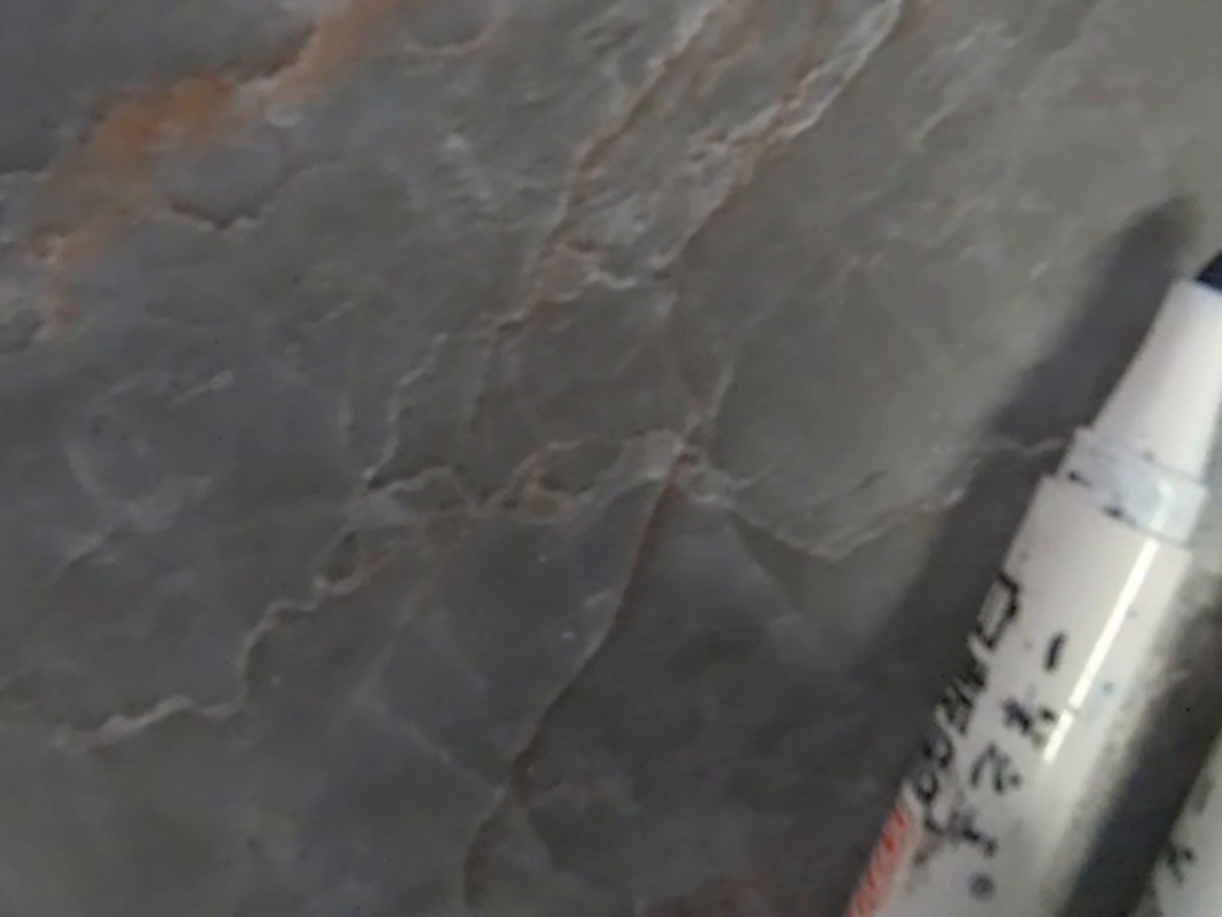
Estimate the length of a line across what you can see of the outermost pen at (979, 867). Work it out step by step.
Physical size ≈ 1.9 cm
Endpoints: (885, 824), (1060, 904)
Size in the image = sqrt((1060 - 885)^2 + (904 - 824)^2) = 192 px
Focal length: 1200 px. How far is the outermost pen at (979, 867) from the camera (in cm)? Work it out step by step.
Depth = focal length * physical size / size in the image = 1200 * 1.9 / 192 = 11.9 cm
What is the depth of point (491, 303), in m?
0.107
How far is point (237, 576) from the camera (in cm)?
11.0
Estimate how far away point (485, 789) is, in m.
0.113
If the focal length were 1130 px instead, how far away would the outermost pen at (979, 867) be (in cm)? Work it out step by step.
Depth = focal length * physical size / size in the image = 1130 * 1.9 / 192 = 11.2 cm
